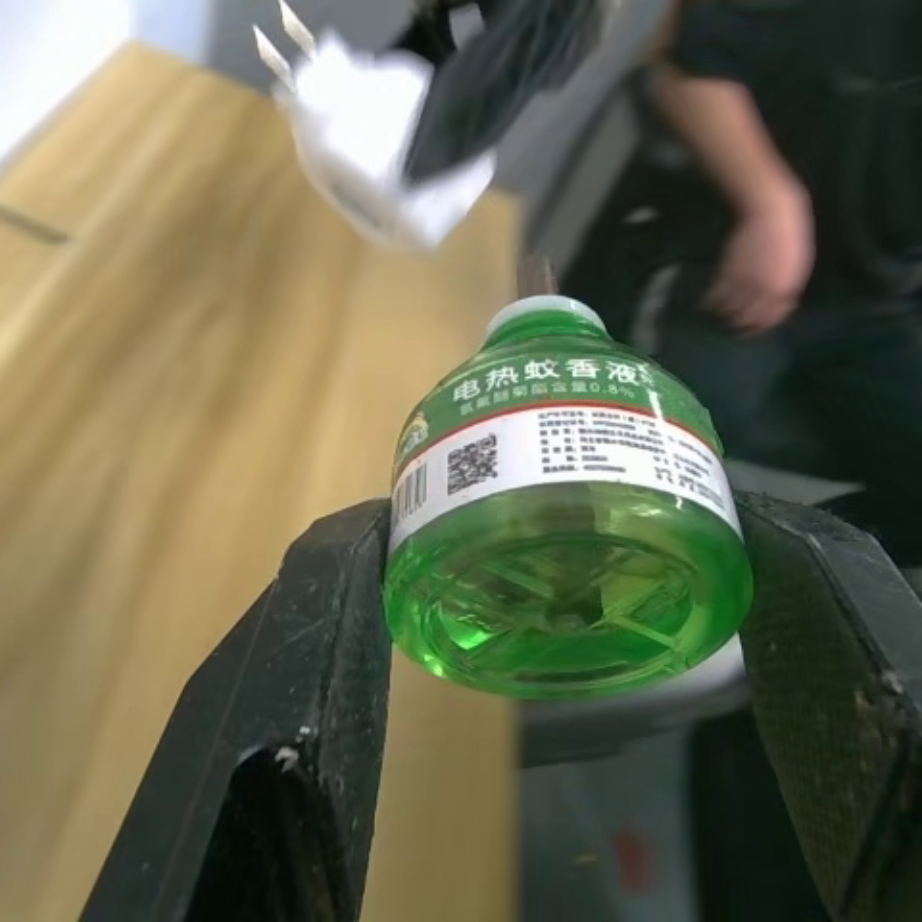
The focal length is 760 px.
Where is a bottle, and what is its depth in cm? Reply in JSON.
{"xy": [563, 517], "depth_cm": 7.6}
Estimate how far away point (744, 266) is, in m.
0.85
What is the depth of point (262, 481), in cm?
33.8
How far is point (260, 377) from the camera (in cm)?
37.8
